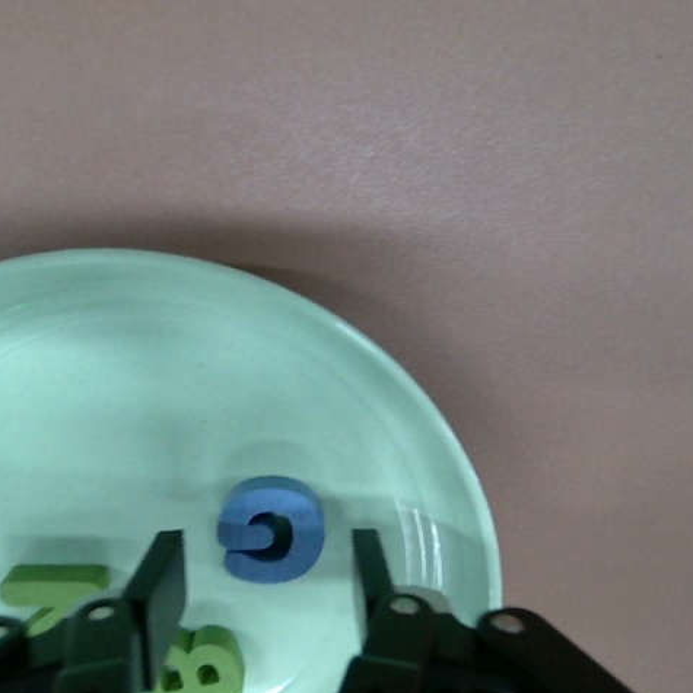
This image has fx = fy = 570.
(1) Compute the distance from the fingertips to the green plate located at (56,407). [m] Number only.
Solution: 0.074
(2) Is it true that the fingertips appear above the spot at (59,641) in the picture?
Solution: yes
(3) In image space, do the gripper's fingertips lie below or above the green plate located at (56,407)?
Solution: below
